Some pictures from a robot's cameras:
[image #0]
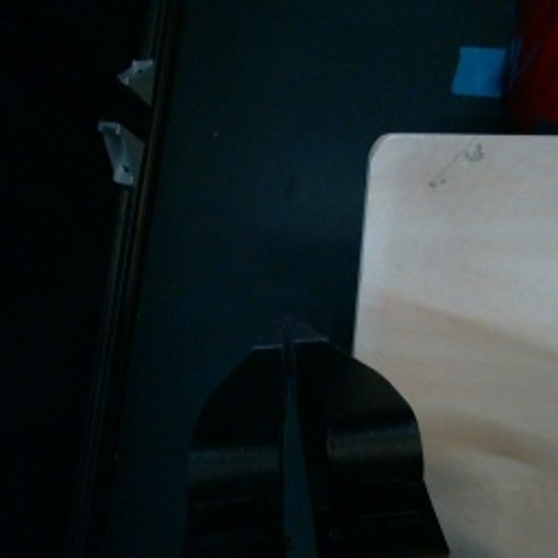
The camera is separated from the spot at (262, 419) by seventy-seven millimetres.
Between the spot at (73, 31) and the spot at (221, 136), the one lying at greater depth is the spot at (221, 136).
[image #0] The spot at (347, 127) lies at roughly two hundred ninety-one millimetres from the camera.
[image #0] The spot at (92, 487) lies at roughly three hundred fourteen millimetres from the camera.
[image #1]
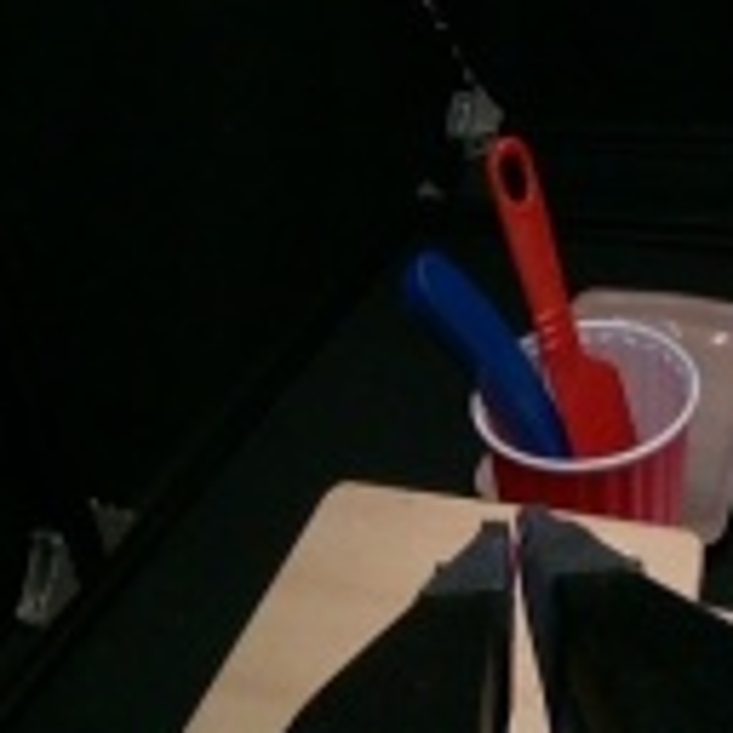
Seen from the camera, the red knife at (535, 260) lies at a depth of four hundred thirteen millimetres.
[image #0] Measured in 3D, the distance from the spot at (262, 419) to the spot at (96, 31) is three hundred six millimetres.
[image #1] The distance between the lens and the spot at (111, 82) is five hundred fifty-seven millimetres.
